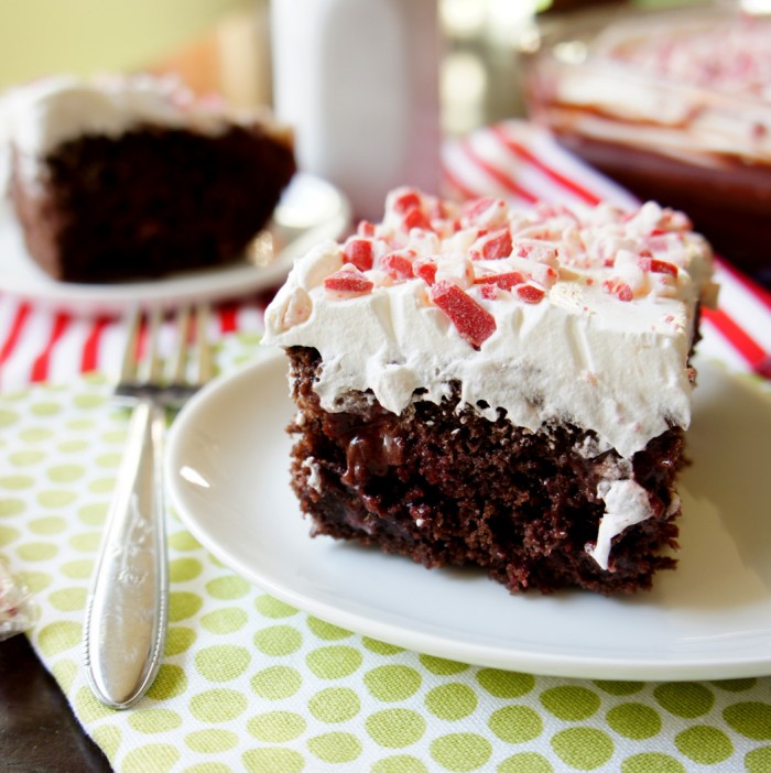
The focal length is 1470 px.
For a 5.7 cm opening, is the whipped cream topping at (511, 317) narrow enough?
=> No
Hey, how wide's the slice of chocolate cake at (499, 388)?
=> 6.3 cm
